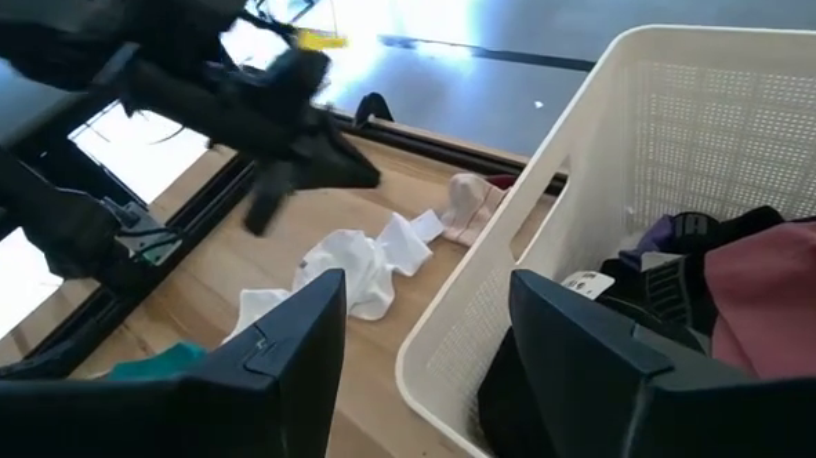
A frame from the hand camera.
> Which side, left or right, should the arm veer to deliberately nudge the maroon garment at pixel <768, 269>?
right
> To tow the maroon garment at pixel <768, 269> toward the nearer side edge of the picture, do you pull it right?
yes
